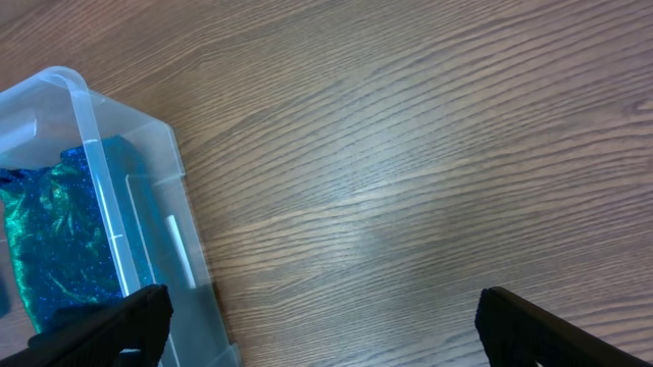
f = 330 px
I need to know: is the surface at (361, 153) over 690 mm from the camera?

no

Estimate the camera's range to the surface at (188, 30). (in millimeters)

401 mm

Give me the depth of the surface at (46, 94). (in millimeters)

292 mm

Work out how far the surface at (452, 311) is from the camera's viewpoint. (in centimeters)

32.8 cm

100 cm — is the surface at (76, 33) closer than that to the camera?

yes

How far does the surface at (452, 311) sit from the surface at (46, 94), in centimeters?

43.1 cm

